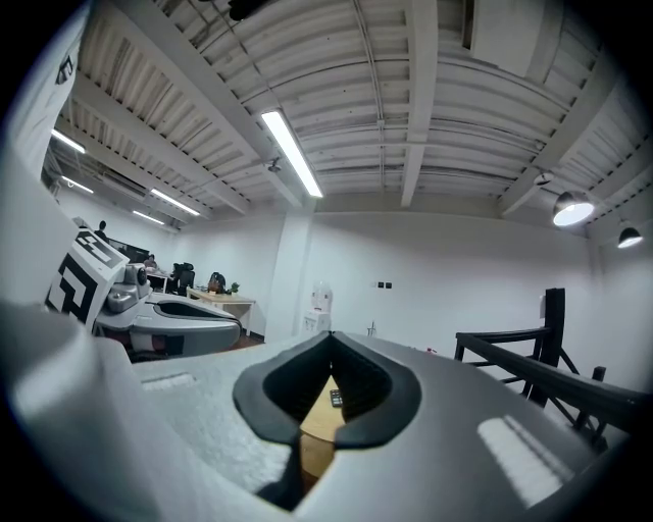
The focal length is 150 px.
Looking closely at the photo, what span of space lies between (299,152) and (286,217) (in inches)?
58.84

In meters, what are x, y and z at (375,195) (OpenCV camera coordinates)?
(0.759, -0.990, 2.331)

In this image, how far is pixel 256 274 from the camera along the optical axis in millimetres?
2692

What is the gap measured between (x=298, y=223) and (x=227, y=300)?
5.510 ft

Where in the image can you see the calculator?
(336,399)

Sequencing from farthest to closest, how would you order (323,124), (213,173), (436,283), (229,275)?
(229,275)
(213,173)
(436,283)
(323,124)

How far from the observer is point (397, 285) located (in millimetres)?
2005

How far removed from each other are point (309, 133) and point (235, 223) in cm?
268.6

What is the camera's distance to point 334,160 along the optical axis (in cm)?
182.8

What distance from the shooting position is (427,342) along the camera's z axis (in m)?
1.696

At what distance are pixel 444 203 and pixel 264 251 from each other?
3185 mm

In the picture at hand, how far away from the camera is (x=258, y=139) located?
1.407m

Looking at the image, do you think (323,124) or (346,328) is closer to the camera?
(323,124)

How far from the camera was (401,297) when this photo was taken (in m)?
1.956

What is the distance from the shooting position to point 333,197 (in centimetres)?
255.8

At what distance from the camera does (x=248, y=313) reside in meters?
2.567

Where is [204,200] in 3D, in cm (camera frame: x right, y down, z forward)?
(-311.1, -138.9, 306.4)

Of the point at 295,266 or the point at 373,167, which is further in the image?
the point at 295,266
